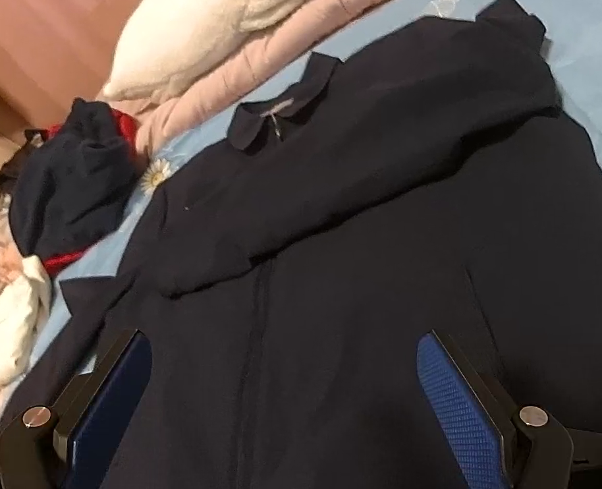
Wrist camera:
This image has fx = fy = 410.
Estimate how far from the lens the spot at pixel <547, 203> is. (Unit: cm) 18.3 centimetres.
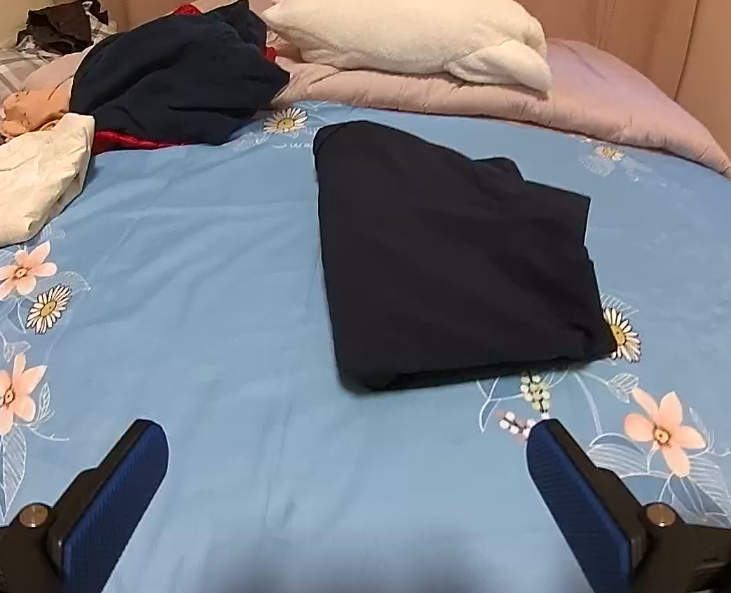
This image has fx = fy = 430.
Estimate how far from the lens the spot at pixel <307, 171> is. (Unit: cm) 56.3 centimetres.
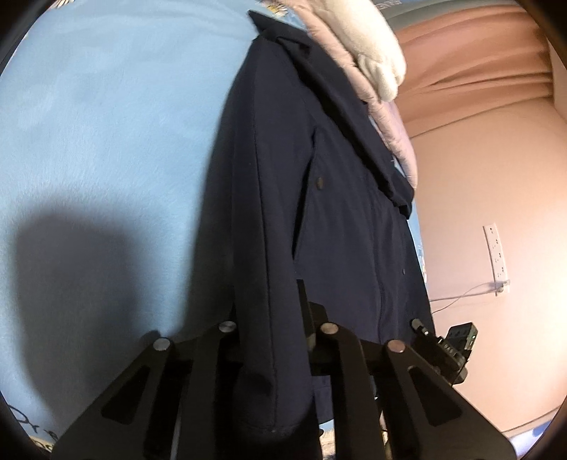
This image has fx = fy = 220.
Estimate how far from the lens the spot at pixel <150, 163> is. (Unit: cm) 8.3 centimetres.
